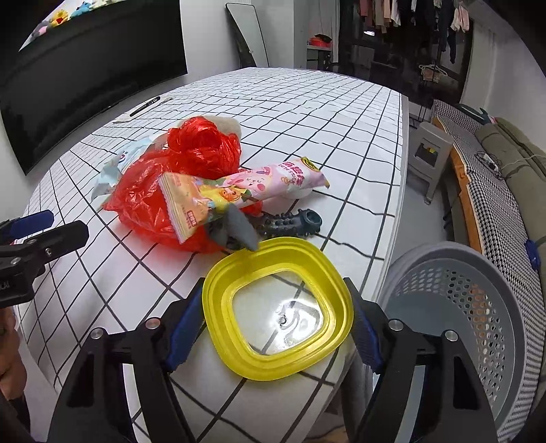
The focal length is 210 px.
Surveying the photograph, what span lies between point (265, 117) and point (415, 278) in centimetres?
32.9

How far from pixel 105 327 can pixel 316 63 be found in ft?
11.130

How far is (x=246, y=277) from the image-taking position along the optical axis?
0.123m

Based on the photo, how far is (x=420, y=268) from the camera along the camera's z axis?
187mm

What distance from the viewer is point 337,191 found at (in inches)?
7.45

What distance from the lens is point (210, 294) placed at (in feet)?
0.341

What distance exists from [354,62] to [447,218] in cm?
303.5

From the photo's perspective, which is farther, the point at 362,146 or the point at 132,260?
the point at 362,146

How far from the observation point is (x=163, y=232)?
11.5 cm

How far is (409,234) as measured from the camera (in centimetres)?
107.8

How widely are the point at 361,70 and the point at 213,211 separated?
3895 mm

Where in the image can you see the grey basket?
(478, 307)

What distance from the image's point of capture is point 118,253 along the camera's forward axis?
148 mm

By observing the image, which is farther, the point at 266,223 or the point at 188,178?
the point at 266,223

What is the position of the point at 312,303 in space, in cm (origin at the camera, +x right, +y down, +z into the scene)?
(2.4, 4.3, 12.2)

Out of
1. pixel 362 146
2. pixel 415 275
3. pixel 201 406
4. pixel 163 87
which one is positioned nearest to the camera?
pixel 201 406

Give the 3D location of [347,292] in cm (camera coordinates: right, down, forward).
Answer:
(3.8, 3.1, 10.1)

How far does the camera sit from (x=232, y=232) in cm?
10.8
